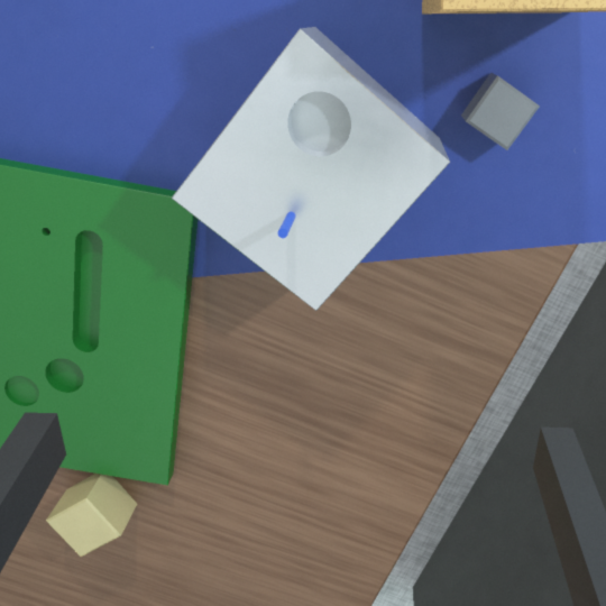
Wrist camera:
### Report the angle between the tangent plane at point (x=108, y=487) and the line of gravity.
about 0°

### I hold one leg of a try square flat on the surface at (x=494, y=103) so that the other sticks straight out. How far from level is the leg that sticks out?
about 90°

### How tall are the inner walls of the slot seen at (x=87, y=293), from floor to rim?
about 9 mm

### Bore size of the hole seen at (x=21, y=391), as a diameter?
about 21 mm

